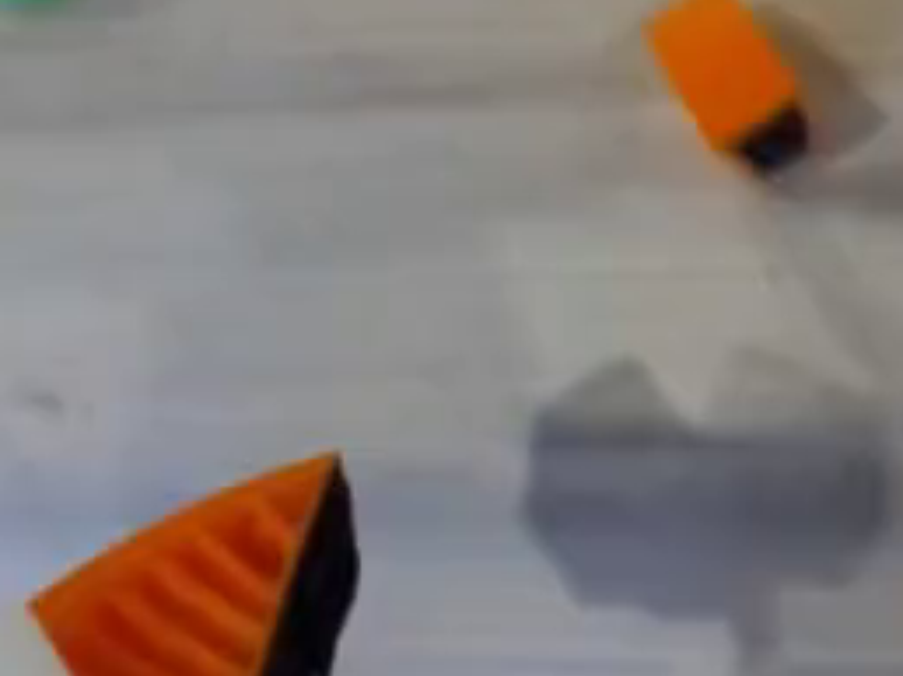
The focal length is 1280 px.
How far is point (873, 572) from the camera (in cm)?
32.8
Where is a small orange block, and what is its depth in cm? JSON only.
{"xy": [733, 78], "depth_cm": 24.0}
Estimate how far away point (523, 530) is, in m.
0.34
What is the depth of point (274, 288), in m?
0.34
